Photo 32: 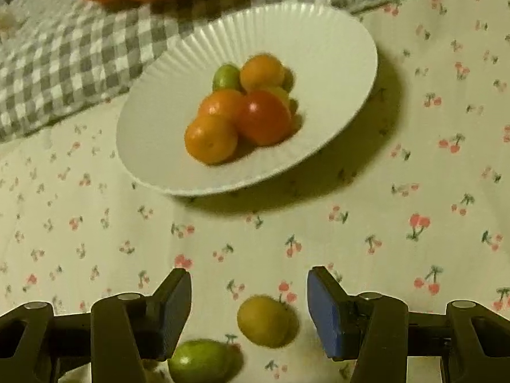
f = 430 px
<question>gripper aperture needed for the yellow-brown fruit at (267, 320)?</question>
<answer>1.2 inches</answer>
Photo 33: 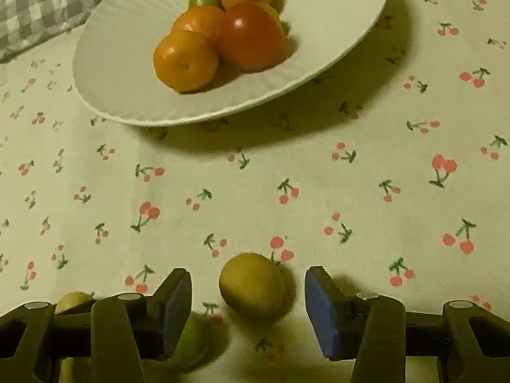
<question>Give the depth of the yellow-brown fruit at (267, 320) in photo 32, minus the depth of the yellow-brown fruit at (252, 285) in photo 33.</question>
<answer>1.8 inches</answer>
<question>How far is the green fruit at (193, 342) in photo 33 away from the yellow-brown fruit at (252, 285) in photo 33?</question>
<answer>1.3 inches</answer>
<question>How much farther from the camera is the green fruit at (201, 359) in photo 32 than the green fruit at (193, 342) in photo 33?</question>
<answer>1.7 inches</answer>
